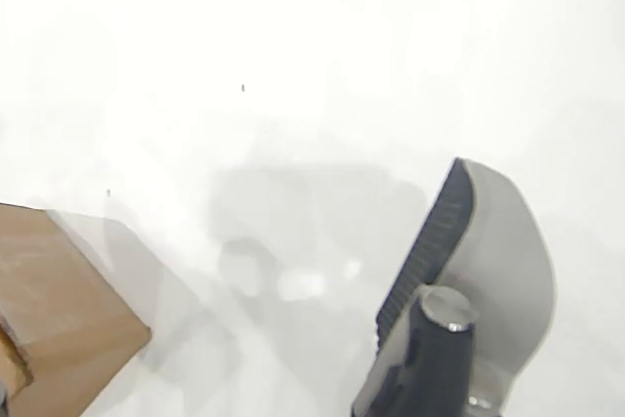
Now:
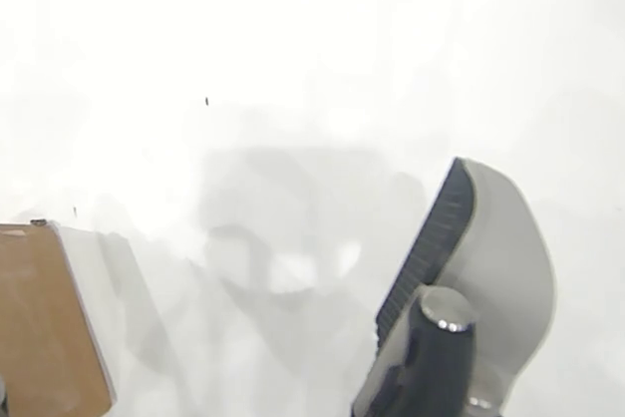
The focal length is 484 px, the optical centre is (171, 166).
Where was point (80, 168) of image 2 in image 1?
[97, 166]
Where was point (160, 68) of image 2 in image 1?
[180, 70]
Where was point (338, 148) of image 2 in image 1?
[354, 155]
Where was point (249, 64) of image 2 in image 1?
[269, 69]
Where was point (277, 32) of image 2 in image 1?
[298, 39]
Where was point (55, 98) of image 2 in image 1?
[75, 96]
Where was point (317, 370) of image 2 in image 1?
[325, 376]
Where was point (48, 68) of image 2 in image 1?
[69, 67]
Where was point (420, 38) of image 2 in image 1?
[441, 49]
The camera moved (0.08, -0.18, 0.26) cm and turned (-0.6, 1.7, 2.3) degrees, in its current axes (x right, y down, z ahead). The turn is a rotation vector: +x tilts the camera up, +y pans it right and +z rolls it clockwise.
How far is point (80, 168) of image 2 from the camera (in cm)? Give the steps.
In image 1: (97, 166)
Lens distortion: small
Corrected for the turn = (97, 166) rotated by (0.6, -1.7, -2.3) degrees = (82, 164)
Disparity in y = 164 - 168 = -4 px, too small to triangulate
Estimated depth: about 22.0 cm
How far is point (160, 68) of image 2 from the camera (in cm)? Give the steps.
In image 1: (180, 70)
Lens distortion: small
Corrected for the turn = (180, 70) rotated by (0.6, -1.7, -2.3) degrees = (162, 65)
Disparity in y = 65 - 68 = -3 px, too small to triangulate
Estimated depth: about 21.4 cm
